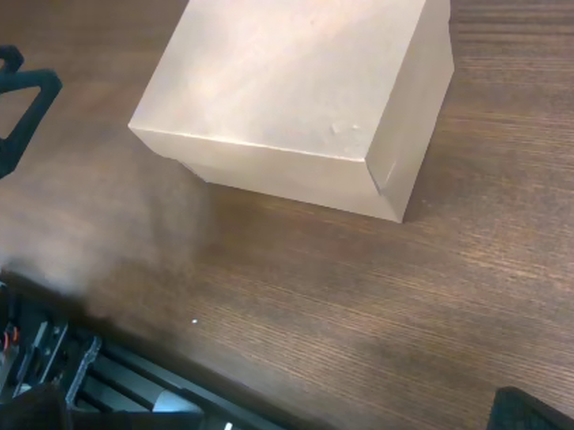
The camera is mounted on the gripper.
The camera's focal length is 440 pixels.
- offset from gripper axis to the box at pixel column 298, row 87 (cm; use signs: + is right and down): (1.0, -4.6)
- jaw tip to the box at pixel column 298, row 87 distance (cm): 21.9
